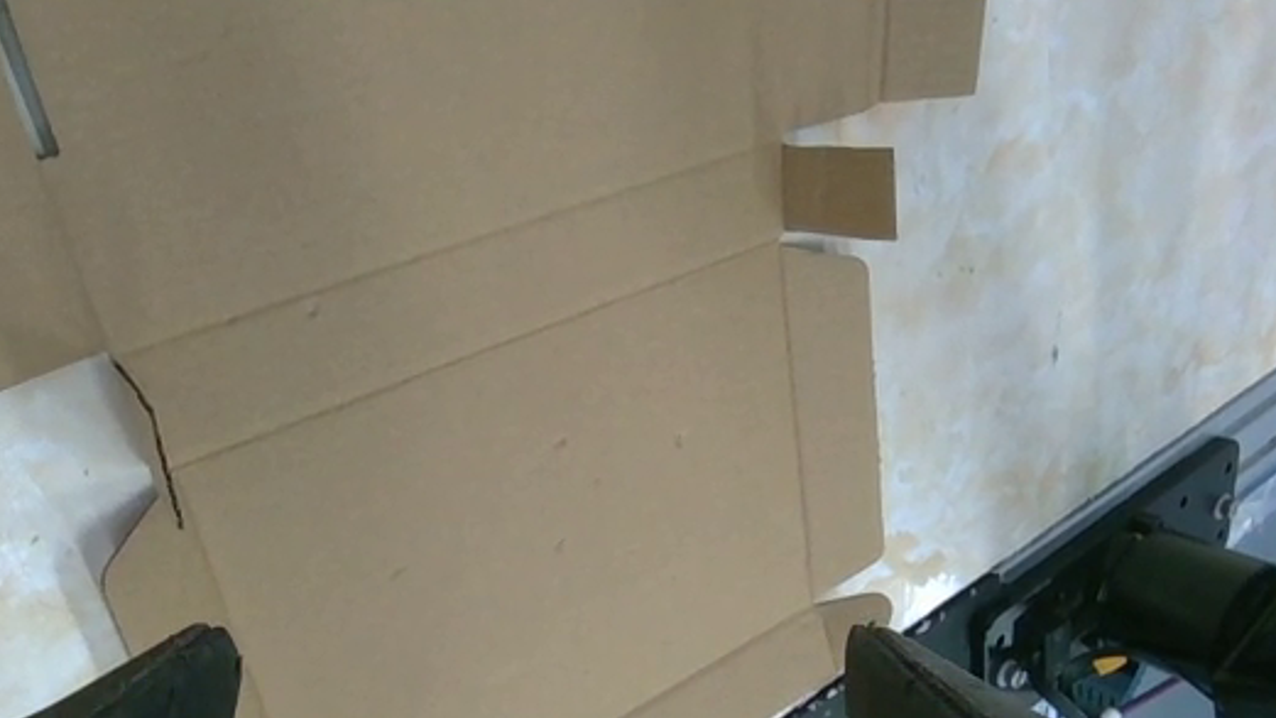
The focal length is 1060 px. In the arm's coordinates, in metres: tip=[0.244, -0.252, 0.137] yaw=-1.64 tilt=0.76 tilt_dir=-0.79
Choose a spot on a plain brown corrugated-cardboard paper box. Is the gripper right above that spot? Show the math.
Plain brown corrugated-cardboard paper box: pixel (407, 192)
Where the gripper would land: (254, 451)
Error right in the image: about 0.040 m
Error up in the image: about 0.058 m
Image right, in the arm's axes = (cos(yaw), sin(yaw)) = (cos(-1.64), sin(-1.64)) = (-0.069, -0.998)
Image up, in the arm's axes = (-sin(yaw), cos(yaw)) = (0.998, -0.069)
Move = error right * image right + error up * image up = 0.040 * (-0.069, -0.998) + 0.058 * (0.998, -0.069) = (0.055, -0.044) m
Target = tip + move = (0.244, -0.252) + (0.055, -0.044) = (0.299, -0.296) m
Length of the move = sqrt(0.055^2 + (-0.044)^2) = 0.070 m
Lined up (within 0.02 m)? 0.070 >= 0.02, so no
